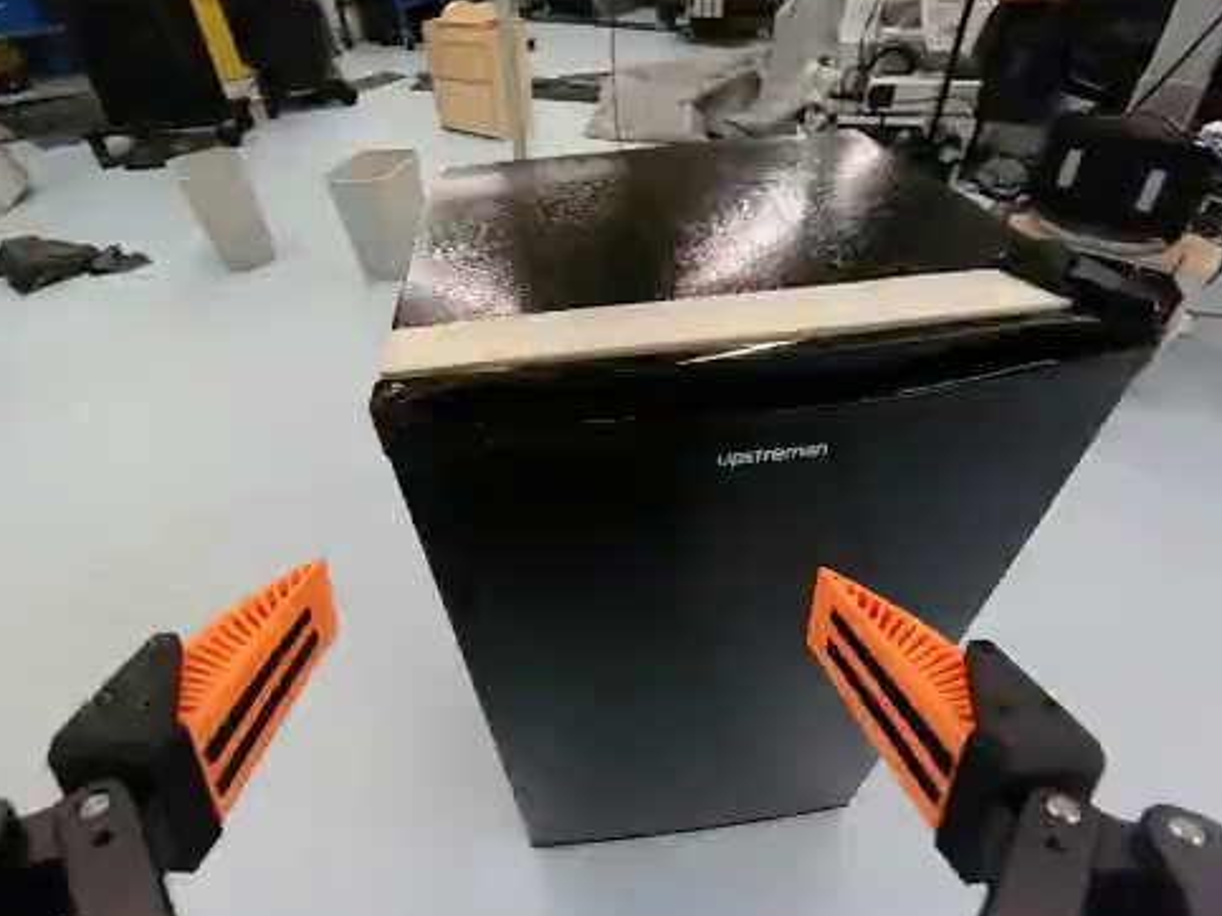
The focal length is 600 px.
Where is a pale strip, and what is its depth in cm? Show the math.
Position in the image: (729, 320)
Edge pixels: (383, 357), (1043, 290)
Span in pixels = √((1043 - 383)² + (357 - 290)²) = 663 px
Physical span ≈ 41.8 cm
Depth = focal length · physical span / span in pixels = 600 · 41.8 / 663 = 37.8 cm
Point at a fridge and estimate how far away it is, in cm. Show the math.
Position in the image: (729, 550)
Edge pixels: (411, 516), (1088, 446)
Span in pixels = √((1088 - 411)² + (516 - 446)²) = 681 px
Physical span ≈ 45.4 cm
Depth = focal length · physical span / span in pixels = 600 · 45.4 / 681 = 40.0 cm
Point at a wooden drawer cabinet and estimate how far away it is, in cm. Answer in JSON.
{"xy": [479, 79], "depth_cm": 311.1}
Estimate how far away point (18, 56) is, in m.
4.396
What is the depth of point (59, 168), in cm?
374.9
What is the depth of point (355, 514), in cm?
130.0
